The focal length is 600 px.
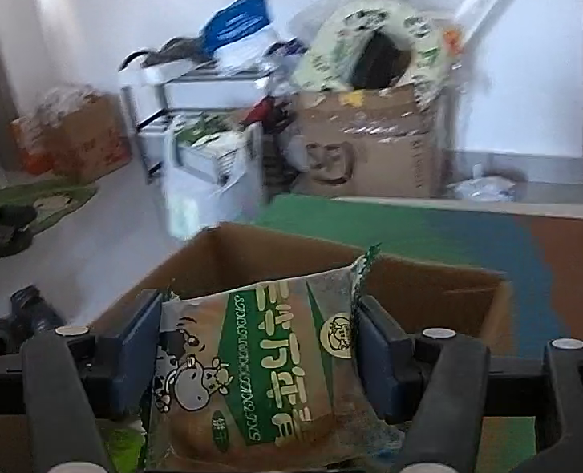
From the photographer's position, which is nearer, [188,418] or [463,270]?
[188,418]

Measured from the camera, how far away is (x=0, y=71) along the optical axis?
2.464m

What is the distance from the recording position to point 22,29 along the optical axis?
2.451m

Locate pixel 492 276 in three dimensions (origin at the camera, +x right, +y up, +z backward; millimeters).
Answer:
(85, -18, -245)

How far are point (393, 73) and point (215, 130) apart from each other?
0.594 metres

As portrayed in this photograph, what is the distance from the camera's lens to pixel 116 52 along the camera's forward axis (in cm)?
237.6

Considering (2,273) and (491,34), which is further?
(2,273)

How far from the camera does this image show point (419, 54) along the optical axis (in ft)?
5.068

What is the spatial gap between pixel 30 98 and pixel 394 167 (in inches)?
71.57

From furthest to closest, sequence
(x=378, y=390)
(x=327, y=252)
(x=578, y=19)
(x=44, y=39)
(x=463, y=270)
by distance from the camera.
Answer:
(x=44, y=39) > (x=578, y=19) > (x=327, y=252) > (x=463, y=270) > (x=378, y=390)

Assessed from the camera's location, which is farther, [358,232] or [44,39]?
[44,39]

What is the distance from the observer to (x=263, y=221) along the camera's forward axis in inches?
20.79

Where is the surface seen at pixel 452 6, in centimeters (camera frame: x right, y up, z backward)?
(50.2, 68.7, -169.5)

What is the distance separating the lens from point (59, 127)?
92.83 inches

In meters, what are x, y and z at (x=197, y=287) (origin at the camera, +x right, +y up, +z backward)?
(-0.048, -0.027, -0.309)

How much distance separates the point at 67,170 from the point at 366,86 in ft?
4.825

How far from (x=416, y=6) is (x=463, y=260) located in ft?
4.929

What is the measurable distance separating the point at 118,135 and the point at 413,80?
144.3 cm

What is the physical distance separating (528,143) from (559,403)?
1.976m

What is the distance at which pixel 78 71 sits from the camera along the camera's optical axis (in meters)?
2.517

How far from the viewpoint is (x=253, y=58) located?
1.960 meters

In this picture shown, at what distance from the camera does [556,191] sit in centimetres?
184.5

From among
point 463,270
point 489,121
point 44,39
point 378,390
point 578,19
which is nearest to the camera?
point 378,390
